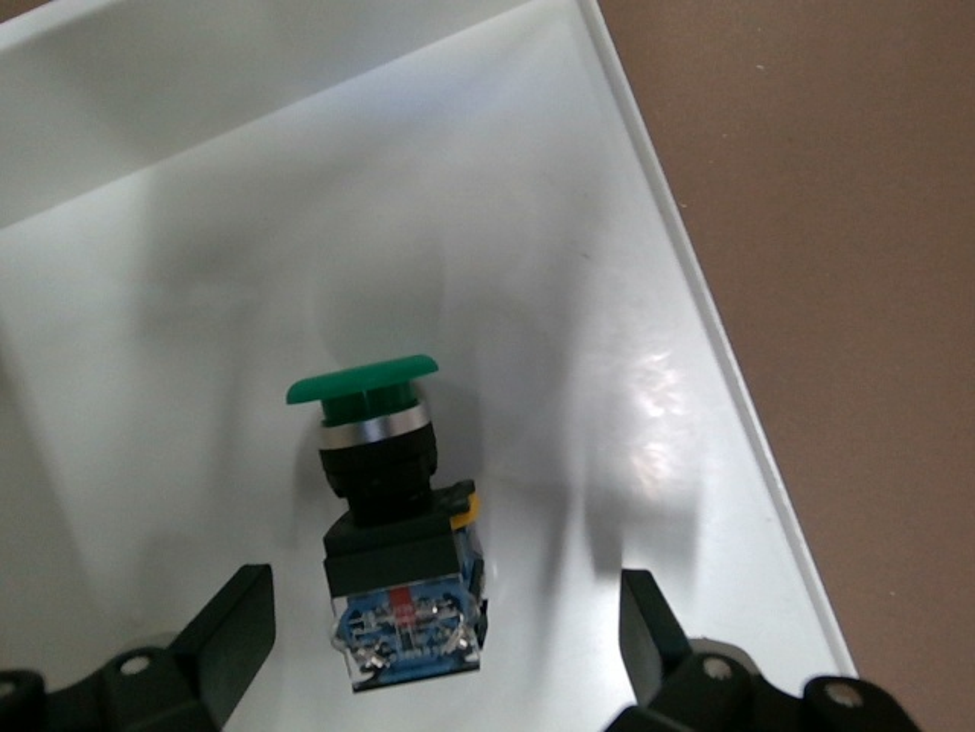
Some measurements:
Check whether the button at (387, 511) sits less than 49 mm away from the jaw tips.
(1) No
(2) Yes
2
